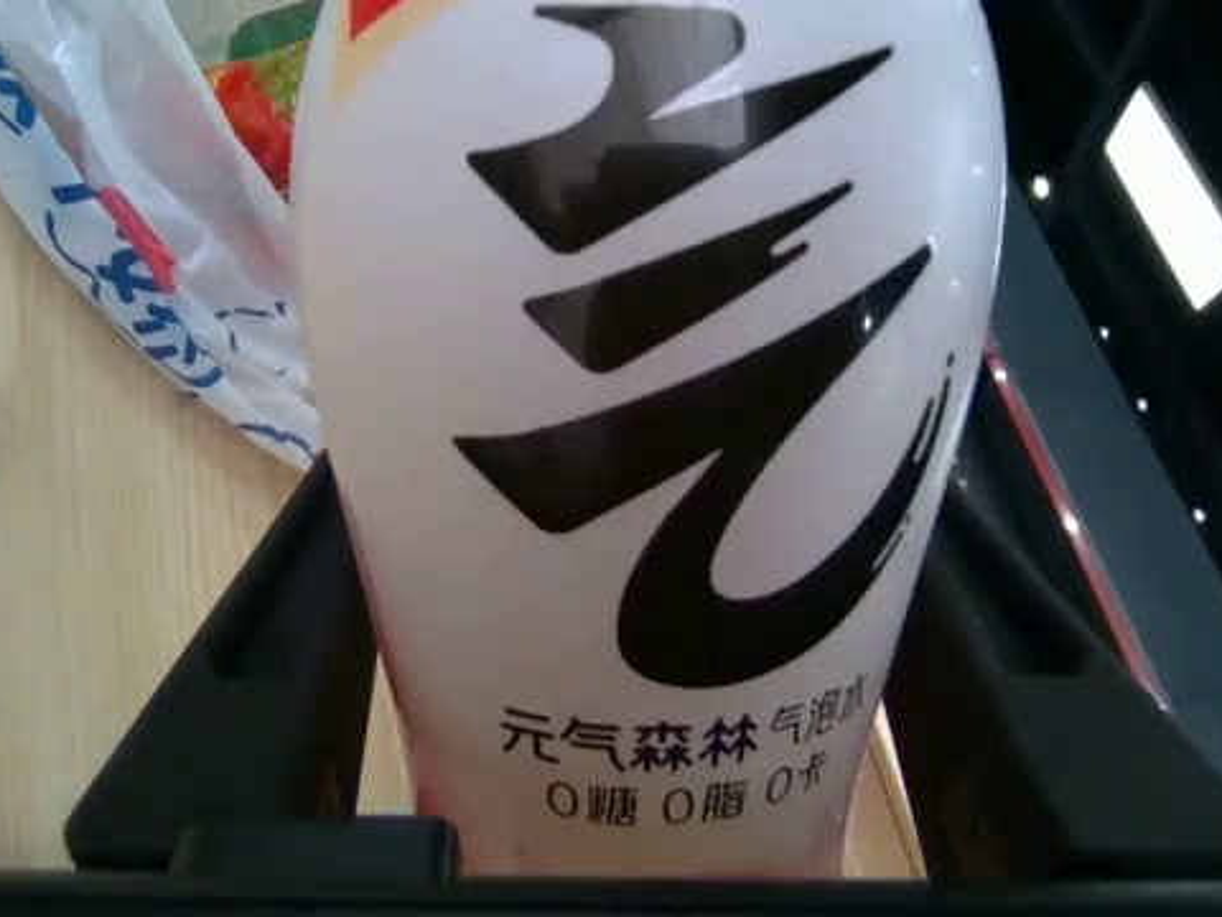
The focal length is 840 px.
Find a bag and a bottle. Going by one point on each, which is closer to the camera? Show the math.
Bag: pixel (143, 199), depth: about 19.7 cm
Bottle: pixel (647, 202), depth: about 5.8 cm
Compare the depths: 5.8 < 19.7
Closer: bottle
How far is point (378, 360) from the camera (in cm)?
6.8
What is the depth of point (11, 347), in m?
0.164
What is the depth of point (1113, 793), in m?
0.069
